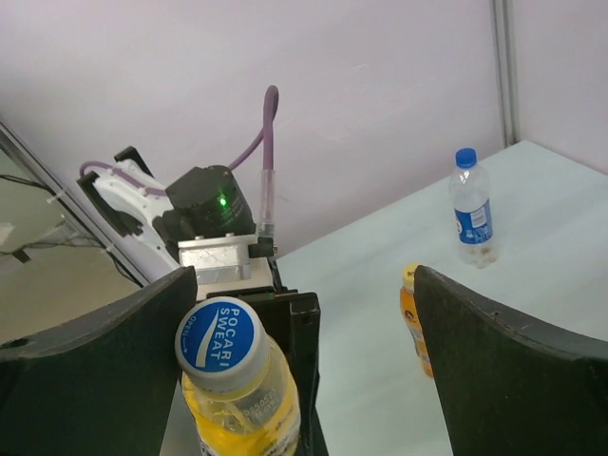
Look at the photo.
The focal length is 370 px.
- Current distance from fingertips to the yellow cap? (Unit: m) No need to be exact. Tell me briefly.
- 0.33 m from the fingertips.
